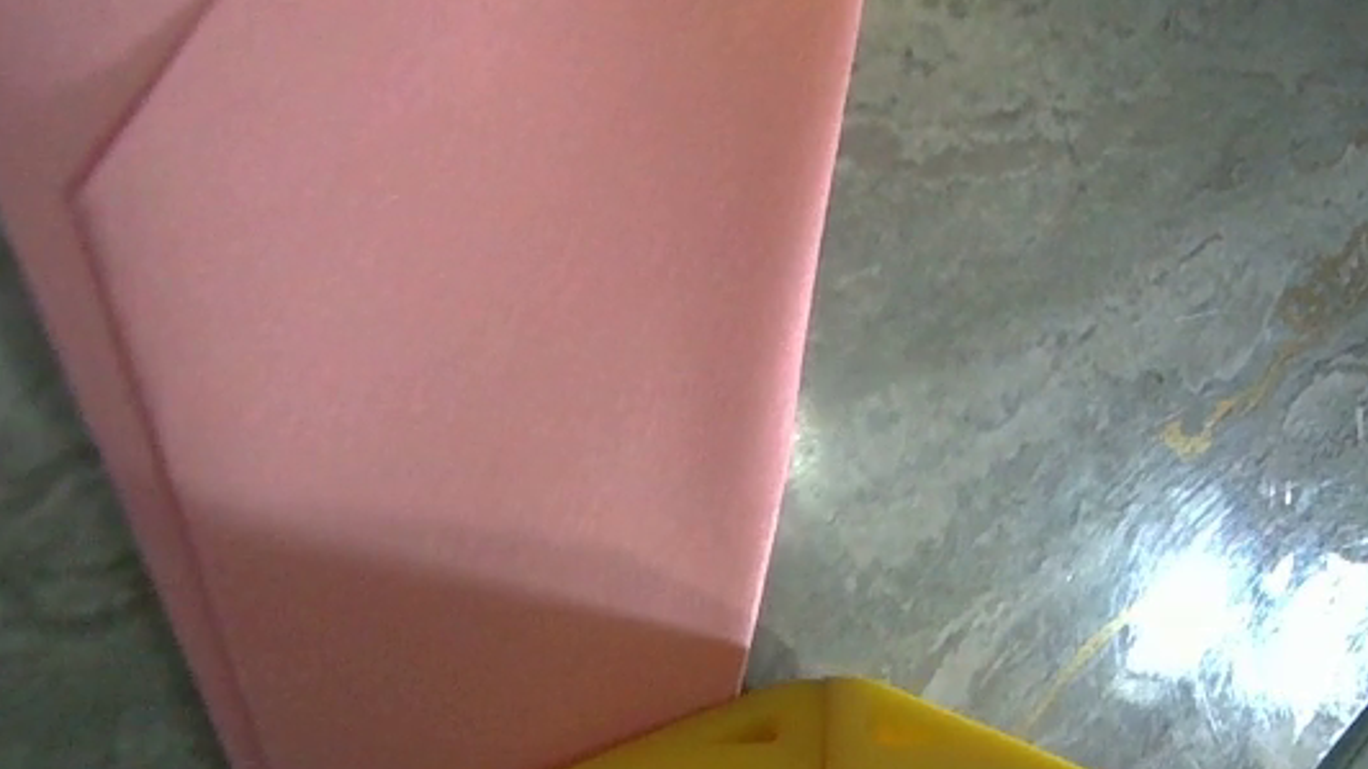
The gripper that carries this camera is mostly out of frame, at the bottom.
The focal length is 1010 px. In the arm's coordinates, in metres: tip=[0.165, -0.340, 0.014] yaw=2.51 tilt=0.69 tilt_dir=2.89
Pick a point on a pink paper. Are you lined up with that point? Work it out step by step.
Pink paper: at (456, 217)
Going straight down, the gripper lands at: (808, 735)
Offset right in the picture ≈ -0.030 m
Offset up in the picture ≈ 0.050 m
Picture right, in the arm's axes = (cos(yaw), sin(yaw)) = (cos(2.51), sin(2.51)) = (-0.807, 0.590)
Picture up, in the arm's axes = (-sin(yaw), cos(yaw)) = (-0.590, -0.807)
Move = offset right * picture right + offset up * picture up = -0.030 * (-0.807, 0.590) + 0.050 * (-0.590, -0.807) = (-0.005, -0.058) m
New position = tip + move = (0.165, -0.340) + (-0.005, -0.058) = (0.160, -0.398) m
Distance to move = sqrt((-0.005)^2 + (-0.058)^2) = 0.058 m
Lined up (within 0.02 m)? 0.058 >= 0.02, so no
